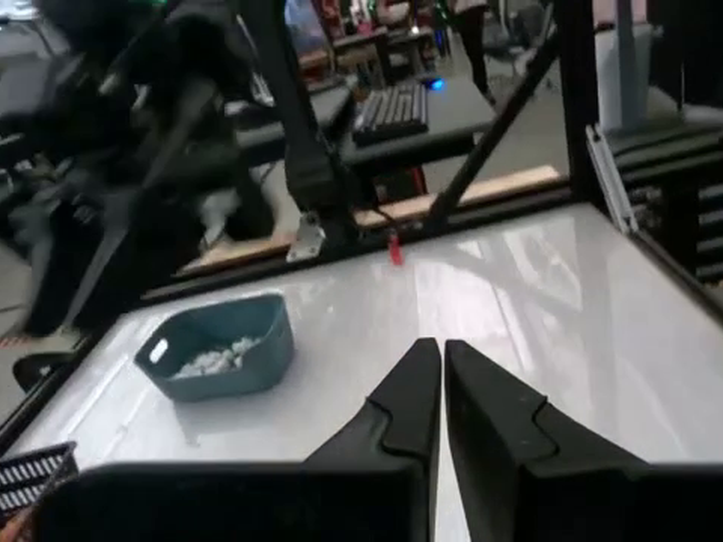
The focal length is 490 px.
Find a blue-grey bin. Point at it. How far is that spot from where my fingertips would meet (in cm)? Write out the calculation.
Where the fingertips would meet: pixel (442, 360), depth ~ 11.0 cm
Blue-grey bin: pixel (204, 330), depth ~ 56.5 cm
Ahead = object depth - fingertip depth = 56.5 - 11.0 = 45.5 cm
Right of the fingertips ~ -23.5 cm
Down from the fingertips ~ 4.5 cm
Straight-line distance = sqrt(ahead**2 + right**2 + down**2) = sqrt(45.5**2 + (-23.5)**2 + 4.5**2) = 51.4 cm
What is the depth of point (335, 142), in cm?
104.4
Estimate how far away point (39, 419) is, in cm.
54.5
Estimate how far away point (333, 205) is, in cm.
69.4
